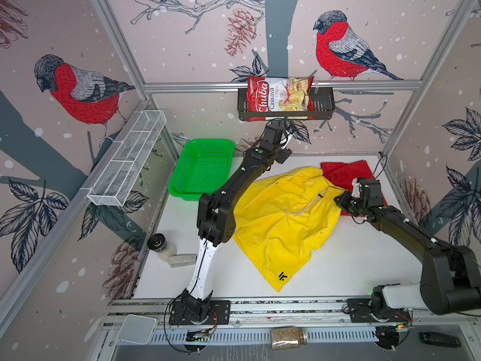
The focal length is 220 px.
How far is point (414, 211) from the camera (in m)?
1.034
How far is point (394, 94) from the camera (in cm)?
100.1
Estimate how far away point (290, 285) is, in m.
0.810
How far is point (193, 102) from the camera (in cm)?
103.0
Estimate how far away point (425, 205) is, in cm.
95.6
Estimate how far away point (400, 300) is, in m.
0.583
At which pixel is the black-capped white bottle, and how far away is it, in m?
(157, 242), 0.792 m
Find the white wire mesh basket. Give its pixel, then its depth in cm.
(147, 125), 92.9 cm
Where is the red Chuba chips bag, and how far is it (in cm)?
(269, 98), 89.2 cm
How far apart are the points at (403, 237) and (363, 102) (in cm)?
70.7
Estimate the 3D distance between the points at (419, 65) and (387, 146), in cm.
43.1
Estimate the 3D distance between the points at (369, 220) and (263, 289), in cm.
45.8
